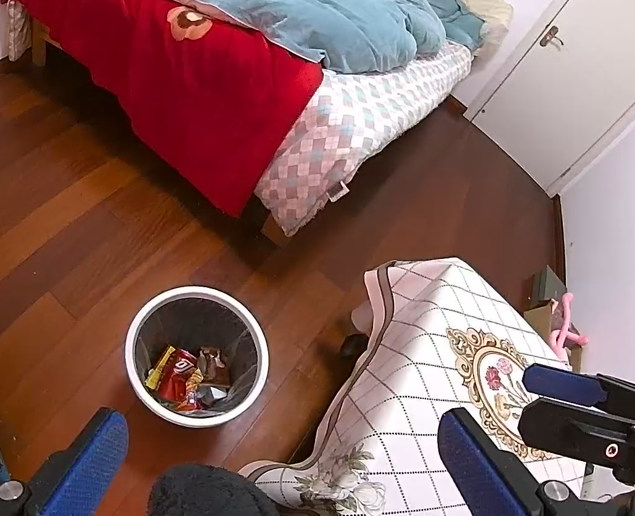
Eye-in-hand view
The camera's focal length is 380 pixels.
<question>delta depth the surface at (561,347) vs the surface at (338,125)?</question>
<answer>Around 43.0 centimeters</answer>
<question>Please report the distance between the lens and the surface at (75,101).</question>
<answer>Around 110.2 centimeters</answer>
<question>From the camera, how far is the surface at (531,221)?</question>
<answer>Around 205.2 centimeters</answer>
